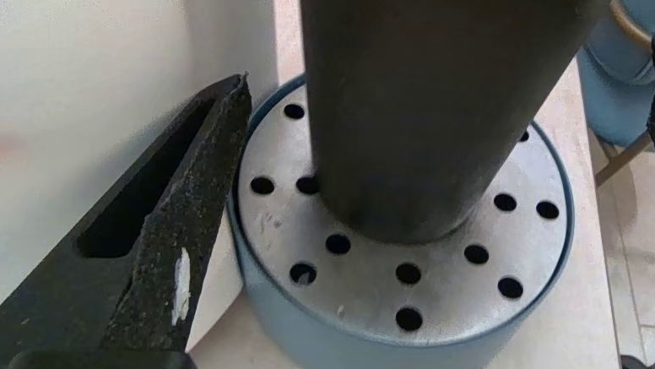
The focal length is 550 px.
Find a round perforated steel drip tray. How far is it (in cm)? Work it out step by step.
Position in the image: (393, 317)
Edge pixels: (234, 218), (554, 278)
Size in the image = sqrt((554 - 234)^2 + (278 - 218)^2) = 326 px
True size: about 10.5 cm
Distance from the camera = focal length * true size / size in the image = 550 * 10.5 / 326 = 17.7 cm
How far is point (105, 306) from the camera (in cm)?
6.7
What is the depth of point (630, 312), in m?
1.072
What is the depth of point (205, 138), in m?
0.103
